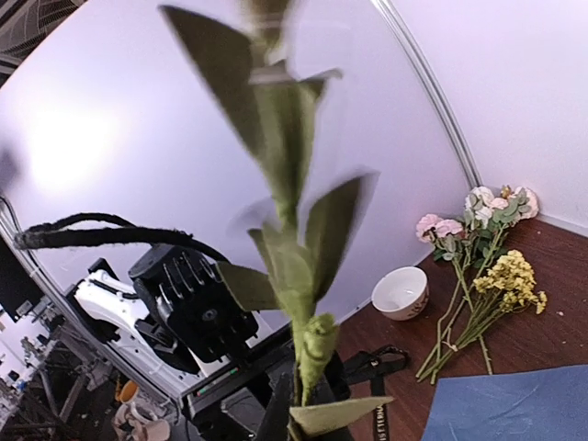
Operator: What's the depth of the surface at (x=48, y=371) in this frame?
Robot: I'd estimate 2482 mm.
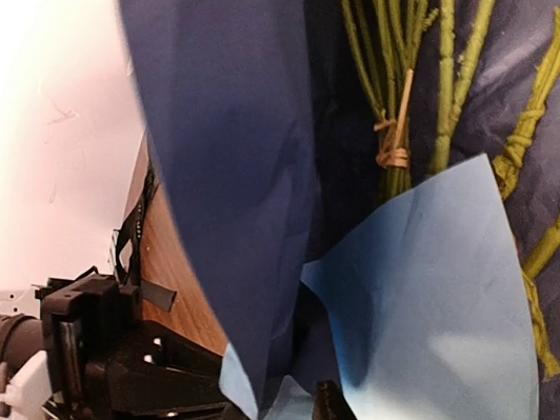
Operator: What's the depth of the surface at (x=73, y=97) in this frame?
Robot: I'd estimate 547 mm.
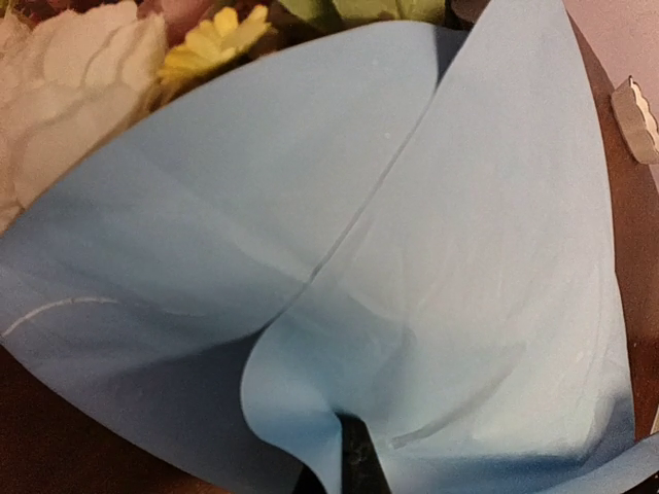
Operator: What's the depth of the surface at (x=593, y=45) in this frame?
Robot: I'd estimate 434 mm.
